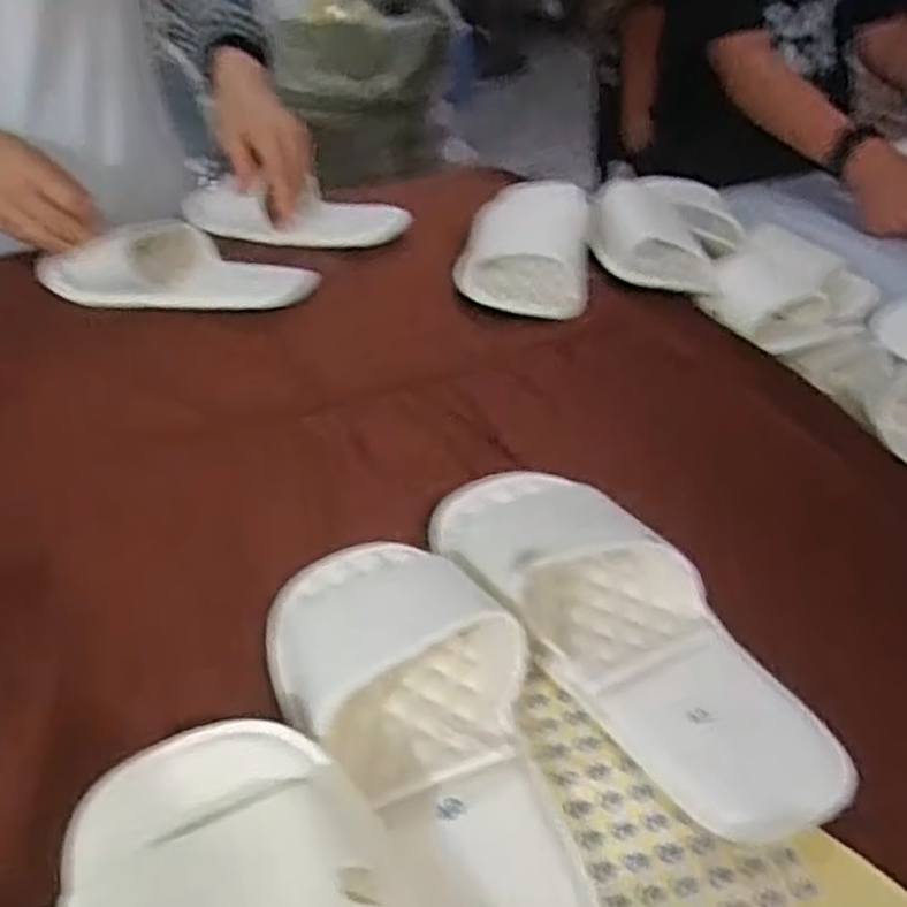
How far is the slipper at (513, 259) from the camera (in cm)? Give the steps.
Edges: (525, 182), (525, 316)
Real size across the view ≈ 11.7 cm
Size in the image = 316 - 182 = 134 px
Focal length ≈ 890 px
Distance from the camera = focal length * real size / size in the image = 890 * 11.7 / 134 = 77.7 cm
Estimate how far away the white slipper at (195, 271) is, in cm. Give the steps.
Edges: (35, 269), (319, 275)
Real size across the view ≈ 24.3 cm
Size in the image = sqrt((319 - 35)^2 + (275 - 269)^2) = 284 px
Distance from the camera = focal length * real size / size in the image = 890 * 24.3 / 284 = 76.2 cm
